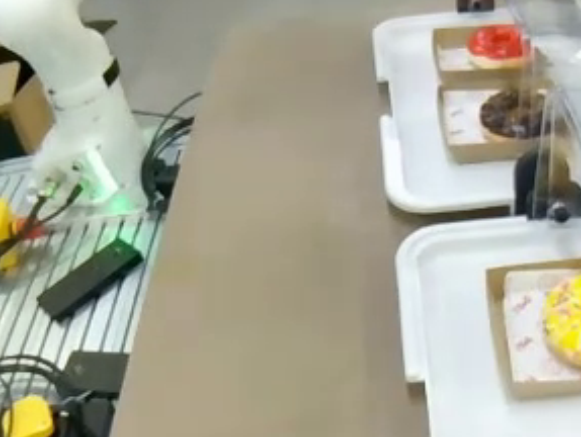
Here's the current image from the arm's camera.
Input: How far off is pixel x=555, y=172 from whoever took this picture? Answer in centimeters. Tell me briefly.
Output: The estimated depth of pixel x=555, y=172 from the camera is 64.1 centimeters.
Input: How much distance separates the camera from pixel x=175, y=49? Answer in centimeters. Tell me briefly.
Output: Seen from the camera, pixel x=175, y=49 lies at a depth of 318.1 centimeters.
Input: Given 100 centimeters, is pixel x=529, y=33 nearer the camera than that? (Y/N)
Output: Y
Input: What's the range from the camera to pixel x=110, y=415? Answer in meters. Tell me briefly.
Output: The camera is separated from pixel x=110, y=415 by 0.789 meters.
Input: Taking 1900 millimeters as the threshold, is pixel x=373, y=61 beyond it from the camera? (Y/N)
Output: N
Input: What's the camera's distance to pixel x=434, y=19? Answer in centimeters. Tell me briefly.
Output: Pixel x=434, y=19 has a depth from the camera of 104.7 centimeters.
